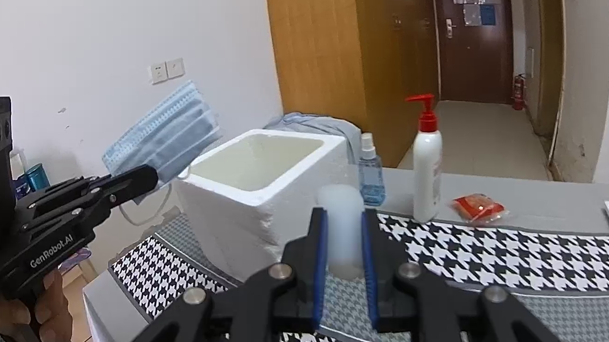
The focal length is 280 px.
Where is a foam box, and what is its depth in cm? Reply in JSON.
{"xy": [259, 194], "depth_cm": 25.9}
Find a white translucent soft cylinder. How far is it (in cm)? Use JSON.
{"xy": [340, 226], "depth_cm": 11.9}
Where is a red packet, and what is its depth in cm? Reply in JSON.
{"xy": [480, 206], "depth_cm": 40.7}
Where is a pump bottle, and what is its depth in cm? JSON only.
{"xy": [426, 171], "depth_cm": 39.8}
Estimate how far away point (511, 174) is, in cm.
184.2
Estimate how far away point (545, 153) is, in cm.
202.0
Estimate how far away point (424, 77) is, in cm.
290.3
